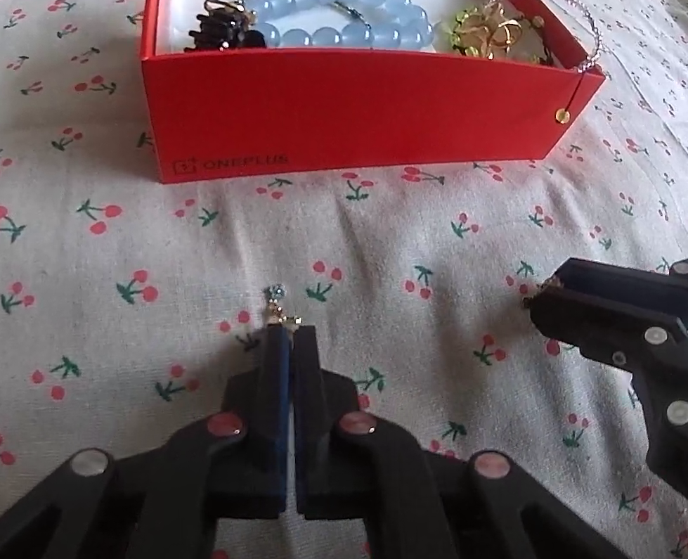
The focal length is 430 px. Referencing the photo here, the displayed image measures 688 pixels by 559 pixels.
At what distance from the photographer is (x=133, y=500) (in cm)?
6.3

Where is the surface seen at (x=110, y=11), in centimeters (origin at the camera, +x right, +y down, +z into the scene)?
(-11.8, -13.8, 16.9)

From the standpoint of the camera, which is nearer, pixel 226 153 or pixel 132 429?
pixel 132 429

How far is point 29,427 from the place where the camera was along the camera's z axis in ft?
0.303

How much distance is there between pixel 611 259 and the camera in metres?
0.168

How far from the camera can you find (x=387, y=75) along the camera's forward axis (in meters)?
0.121

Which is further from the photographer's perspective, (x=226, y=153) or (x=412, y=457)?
(x=226, y=153)

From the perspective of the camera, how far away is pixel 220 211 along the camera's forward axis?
0.138 metres

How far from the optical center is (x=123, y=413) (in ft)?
0.338

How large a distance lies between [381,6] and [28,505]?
19.4 cm

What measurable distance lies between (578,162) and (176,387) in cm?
20.3

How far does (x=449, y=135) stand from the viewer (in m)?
0.155

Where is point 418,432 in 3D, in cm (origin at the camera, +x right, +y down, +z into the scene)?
(2.3, 4.5, 12.1)

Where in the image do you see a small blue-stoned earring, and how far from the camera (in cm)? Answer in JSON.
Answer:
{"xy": [276, 306], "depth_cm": 12.8}

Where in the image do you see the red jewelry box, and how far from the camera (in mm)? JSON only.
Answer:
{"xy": [350, 119], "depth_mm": 135}

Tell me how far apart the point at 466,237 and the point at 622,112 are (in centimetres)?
18.0

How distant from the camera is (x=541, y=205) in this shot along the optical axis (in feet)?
0.564

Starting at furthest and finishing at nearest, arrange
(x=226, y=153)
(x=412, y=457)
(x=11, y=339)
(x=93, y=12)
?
1. (x=93, y=12)
2. (x=226, y=153)
3. (x=11, y=339)
4. (x=412, y=457)
